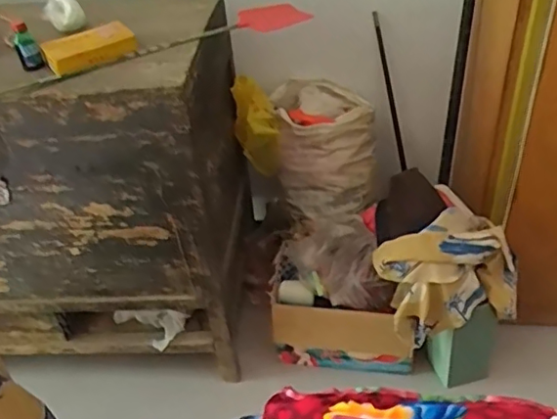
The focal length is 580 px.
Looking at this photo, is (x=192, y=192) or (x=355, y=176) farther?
(x=355, y=176)

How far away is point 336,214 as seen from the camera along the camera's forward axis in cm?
174.8

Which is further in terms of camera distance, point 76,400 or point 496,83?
point 76,400

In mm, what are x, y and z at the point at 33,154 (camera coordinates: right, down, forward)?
(-540, -122, 1289)

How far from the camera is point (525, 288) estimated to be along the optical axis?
165.4 cm

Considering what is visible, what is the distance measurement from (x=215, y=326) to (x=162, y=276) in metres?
0.195

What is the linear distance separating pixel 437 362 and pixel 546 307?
39.7cm

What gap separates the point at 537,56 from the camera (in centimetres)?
123.4

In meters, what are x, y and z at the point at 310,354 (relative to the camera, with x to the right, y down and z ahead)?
(0.093, 0.423, 1.691)

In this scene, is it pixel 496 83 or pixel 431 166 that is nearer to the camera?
pixel 496 83

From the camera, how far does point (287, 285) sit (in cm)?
168.1

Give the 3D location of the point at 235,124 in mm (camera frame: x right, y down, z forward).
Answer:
(-124, -247, 1696)

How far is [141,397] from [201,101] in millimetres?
920

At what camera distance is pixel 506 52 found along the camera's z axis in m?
1.301

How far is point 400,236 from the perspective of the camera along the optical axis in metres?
1.401

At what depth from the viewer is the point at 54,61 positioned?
4.266 feet

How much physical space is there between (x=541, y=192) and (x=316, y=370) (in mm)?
808

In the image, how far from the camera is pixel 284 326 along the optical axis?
1.617 meters

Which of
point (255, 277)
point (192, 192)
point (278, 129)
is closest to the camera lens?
point (192, 192)

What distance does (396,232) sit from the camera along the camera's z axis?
1.430 meters

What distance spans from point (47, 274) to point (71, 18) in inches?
25.43

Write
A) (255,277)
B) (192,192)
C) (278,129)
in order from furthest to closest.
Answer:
(255,277), (278,129), (192,192)

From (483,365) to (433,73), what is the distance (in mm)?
1006
